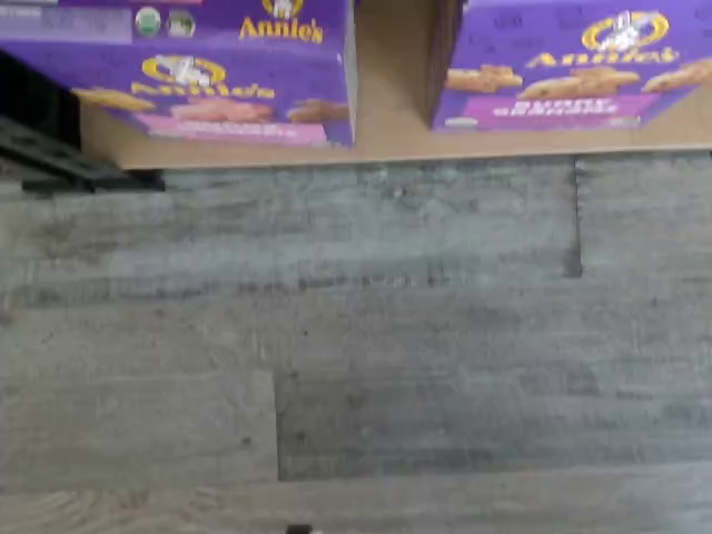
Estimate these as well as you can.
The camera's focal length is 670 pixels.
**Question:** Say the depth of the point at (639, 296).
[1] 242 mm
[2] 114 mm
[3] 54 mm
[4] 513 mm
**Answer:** 4

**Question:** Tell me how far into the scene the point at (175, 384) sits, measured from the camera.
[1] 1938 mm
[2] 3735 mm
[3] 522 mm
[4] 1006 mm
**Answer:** 3

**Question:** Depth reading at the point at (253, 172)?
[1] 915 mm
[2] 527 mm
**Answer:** 2

